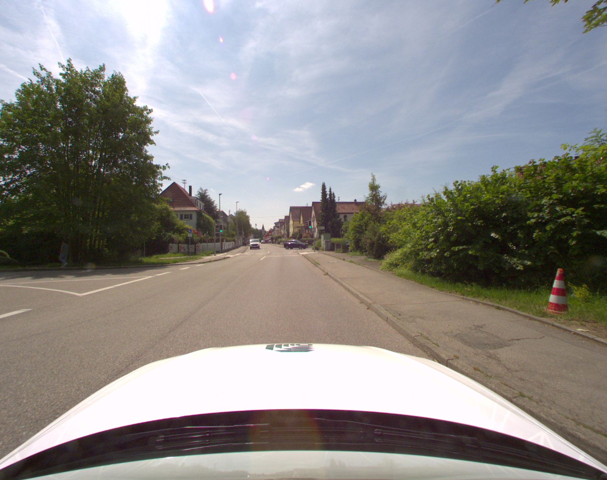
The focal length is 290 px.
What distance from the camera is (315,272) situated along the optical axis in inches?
508

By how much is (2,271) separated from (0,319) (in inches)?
518

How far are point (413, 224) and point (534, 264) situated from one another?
3917 millimetres

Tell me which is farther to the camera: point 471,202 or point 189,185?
point 189,185

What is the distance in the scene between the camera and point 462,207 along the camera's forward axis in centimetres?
803

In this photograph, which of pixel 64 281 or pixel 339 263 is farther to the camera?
pixel 339 263

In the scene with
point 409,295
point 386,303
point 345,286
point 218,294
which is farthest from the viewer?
point 345,286

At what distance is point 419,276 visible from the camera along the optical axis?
29.3 ft

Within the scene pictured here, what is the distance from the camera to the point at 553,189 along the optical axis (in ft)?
24.0

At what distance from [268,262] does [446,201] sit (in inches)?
534

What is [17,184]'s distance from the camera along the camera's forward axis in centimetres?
1907

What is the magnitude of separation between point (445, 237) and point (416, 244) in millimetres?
2087

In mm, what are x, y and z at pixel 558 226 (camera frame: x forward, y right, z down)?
(6825, 5660, -307)

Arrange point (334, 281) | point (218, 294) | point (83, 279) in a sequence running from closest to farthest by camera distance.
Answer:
point (218, 294)
point (334, 281)
point (83, 279)

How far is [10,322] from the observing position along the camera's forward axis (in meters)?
5.29

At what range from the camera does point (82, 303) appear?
23.0 ft

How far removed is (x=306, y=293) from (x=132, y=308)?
4.24 meters

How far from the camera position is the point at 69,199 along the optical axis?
19.5 metres

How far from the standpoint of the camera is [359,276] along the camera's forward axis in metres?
10.4

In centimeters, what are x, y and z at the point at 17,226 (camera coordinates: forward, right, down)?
(1894, -2015, -90)

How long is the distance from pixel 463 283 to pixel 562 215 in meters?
2.61

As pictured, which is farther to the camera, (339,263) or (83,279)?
(339,263)

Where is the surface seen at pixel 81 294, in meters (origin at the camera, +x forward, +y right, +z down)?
(8.22, -6.65, 1.61)
